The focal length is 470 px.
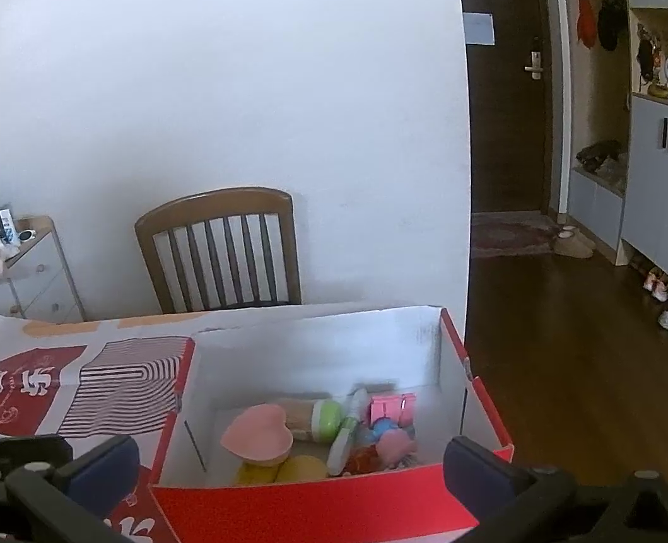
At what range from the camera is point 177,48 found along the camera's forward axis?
1.13 meters

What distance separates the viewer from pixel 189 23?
3.610 ft

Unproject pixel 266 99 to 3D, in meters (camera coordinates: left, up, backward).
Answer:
(0.174, 0.471, -1.207)

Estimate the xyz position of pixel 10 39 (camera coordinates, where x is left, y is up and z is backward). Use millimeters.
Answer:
(938, 746, -1040)

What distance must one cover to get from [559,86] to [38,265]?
289.7cm

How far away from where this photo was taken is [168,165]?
4.146 ft

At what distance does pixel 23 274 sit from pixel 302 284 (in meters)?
0.84

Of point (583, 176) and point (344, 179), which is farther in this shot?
point (583, 176)

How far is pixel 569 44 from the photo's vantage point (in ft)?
7.83

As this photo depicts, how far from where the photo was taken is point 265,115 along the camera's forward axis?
1.23 meters

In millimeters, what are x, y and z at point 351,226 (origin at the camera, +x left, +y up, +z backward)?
(-51, 132, -1381)

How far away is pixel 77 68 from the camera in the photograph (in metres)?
1.12

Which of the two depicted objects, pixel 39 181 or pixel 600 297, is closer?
pixel 39 181

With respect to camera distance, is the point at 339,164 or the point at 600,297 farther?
the point at 600,297

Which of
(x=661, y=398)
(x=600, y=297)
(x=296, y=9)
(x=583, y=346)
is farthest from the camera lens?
(x=600, y=297)

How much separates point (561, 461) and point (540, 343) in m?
0.64

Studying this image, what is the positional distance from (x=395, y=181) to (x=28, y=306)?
1.10 m

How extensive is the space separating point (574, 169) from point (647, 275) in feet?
2.98

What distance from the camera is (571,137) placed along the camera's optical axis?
2.66 meters

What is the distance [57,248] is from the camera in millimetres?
1305

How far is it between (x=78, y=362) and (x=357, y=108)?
3.130 ft

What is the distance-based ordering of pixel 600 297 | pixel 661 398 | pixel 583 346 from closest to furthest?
pixel 661 398
pixel 583 346
pixel 600 297

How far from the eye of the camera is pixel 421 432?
0.47 meters
